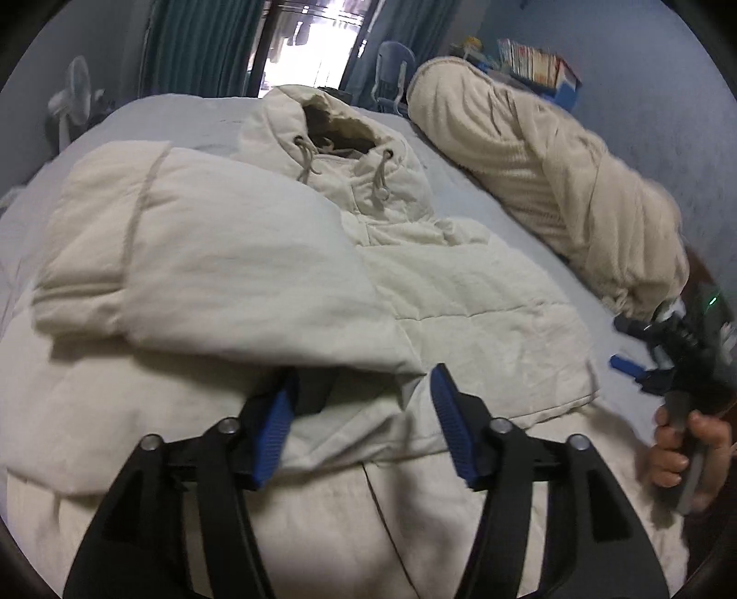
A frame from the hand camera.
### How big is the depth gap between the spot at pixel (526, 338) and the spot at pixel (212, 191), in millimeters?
Roughly 128 mm

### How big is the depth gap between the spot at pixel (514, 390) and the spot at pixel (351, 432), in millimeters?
Roughly 80 mm

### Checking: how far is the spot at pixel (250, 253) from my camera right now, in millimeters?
Roughly 91 mm

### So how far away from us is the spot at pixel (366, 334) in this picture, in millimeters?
Roughly 102 mm

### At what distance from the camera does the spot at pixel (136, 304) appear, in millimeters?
Roughly 73 mm

